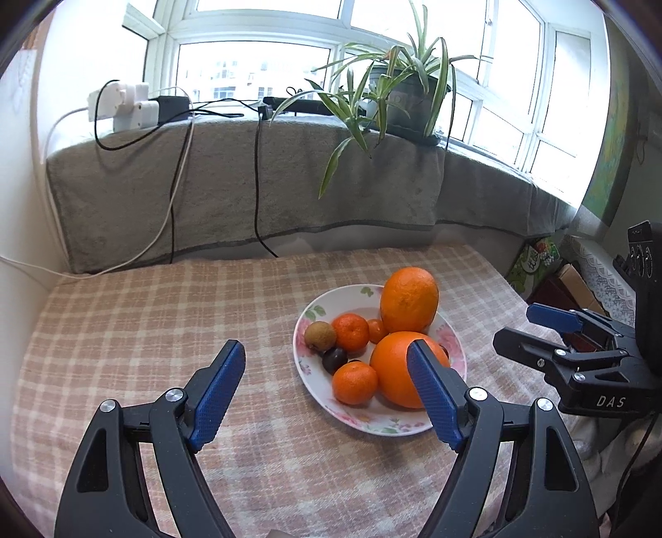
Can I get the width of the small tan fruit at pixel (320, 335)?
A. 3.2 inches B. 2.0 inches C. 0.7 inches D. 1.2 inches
D
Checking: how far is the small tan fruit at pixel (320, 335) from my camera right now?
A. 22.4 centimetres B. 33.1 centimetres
A
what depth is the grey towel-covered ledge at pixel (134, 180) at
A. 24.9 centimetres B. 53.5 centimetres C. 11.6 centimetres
A
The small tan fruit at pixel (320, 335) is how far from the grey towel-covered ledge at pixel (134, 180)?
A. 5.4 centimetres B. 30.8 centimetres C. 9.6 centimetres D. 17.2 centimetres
B
